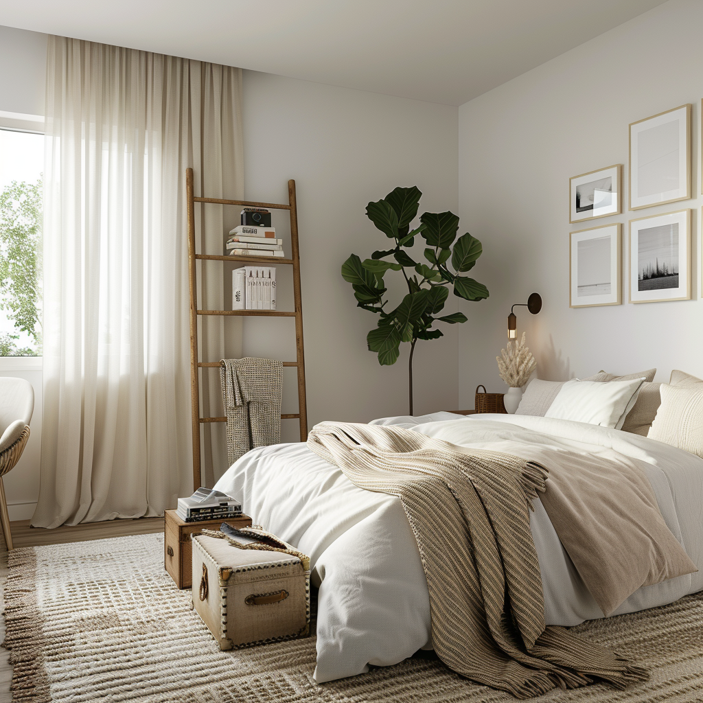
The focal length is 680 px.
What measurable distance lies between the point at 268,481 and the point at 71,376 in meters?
1.79

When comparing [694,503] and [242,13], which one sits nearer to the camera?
[694,503]

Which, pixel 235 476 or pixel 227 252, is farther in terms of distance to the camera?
pixel 227 252

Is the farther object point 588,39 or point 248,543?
point 588,39

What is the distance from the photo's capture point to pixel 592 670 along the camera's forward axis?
188 cm

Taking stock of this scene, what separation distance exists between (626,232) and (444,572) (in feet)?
8.29

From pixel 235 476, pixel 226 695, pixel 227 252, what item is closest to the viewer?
pixel 226 695

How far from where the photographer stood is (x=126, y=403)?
4.14 metres

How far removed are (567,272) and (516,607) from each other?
265 cm

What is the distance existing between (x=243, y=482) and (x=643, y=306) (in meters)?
2.31

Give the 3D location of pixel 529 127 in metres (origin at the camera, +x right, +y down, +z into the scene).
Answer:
(1.19, -1.49, 4.50)

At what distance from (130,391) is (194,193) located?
51.8 inches

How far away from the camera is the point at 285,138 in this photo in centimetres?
464

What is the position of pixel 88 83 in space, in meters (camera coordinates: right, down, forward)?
(-1.59, -1.62, 4.08)

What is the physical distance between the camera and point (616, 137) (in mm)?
3816

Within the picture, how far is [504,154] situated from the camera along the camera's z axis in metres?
4.75

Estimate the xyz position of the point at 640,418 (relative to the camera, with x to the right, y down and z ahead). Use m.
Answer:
(1.34, 0.31, 3.13)

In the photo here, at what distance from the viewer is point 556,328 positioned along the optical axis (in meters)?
4.27

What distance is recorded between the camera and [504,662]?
1.91 meters

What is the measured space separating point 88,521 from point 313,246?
7.49 feet

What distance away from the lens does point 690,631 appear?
7.24 ft

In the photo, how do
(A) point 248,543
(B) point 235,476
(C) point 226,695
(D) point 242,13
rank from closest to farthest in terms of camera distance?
1. (C) point 226,695
2. (A) point 248,543
3. (B) point 235,476
4. (D) point 242,13

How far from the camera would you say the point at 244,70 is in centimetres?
453
